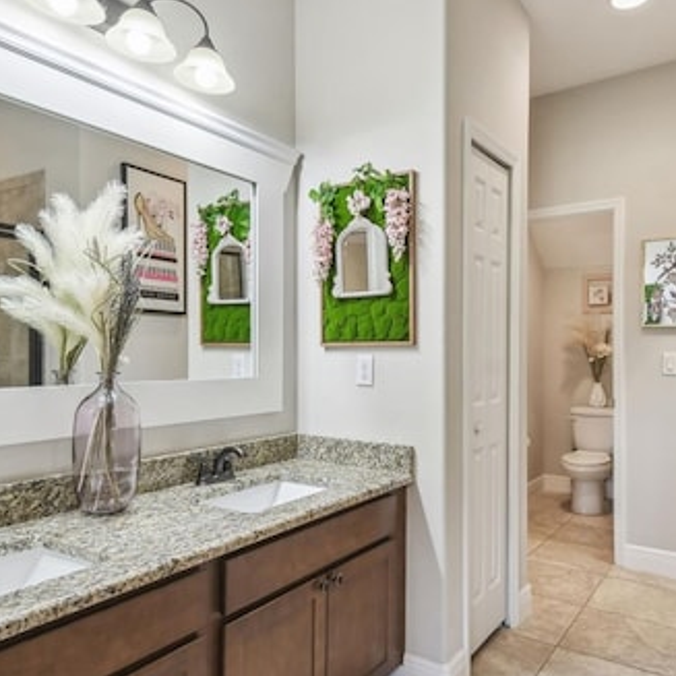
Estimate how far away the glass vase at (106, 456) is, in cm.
158.4
